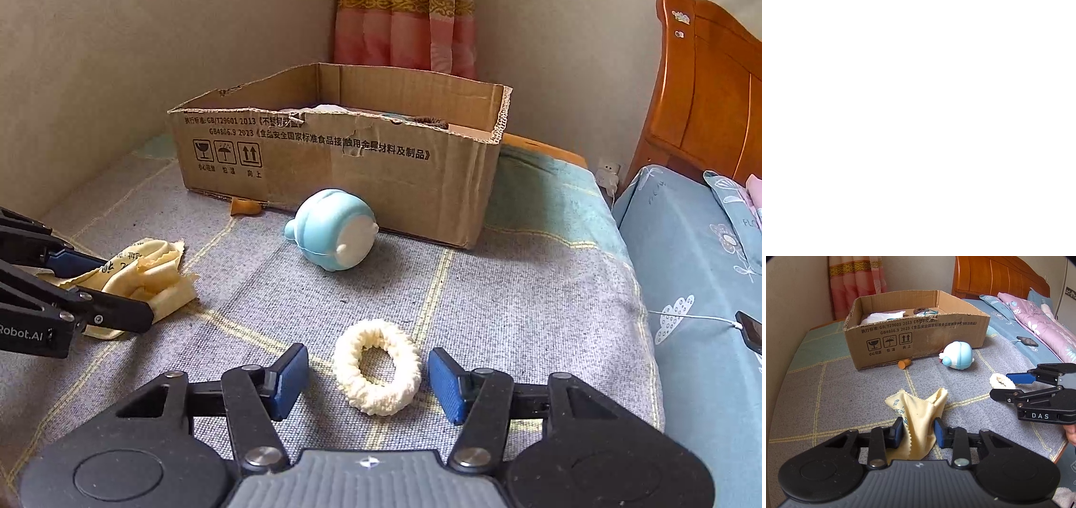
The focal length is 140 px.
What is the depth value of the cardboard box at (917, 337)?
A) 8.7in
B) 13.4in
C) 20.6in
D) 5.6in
A
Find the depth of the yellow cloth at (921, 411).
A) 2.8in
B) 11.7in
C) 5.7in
C
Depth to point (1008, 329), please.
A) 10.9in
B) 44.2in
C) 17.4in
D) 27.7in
D
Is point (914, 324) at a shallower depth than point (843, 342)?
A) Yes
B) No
A
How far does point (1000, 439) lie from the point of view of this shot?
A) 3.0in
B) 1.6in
A
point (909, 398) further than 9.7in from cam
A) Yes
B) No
B
